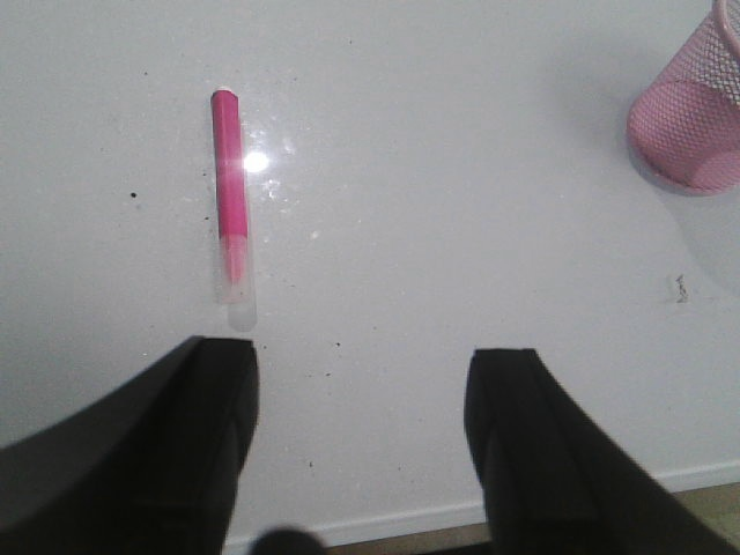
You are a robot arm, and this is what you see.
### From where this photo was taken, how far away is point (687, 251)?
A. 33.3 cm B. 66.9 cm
A

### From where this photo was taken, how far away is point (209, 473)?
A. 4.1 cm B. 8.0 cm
B

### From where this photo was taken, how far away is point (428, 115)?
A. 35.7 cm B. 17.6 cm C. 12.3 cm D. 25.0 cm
A

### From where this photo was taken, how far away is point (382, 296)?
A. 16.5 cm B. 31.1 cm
B

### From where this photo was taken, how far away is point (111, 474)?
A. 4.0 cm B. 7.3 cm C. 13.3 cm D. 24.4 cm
B

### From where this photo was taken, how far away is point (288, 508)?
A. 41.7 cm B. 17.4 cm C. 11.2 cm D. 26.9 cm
D

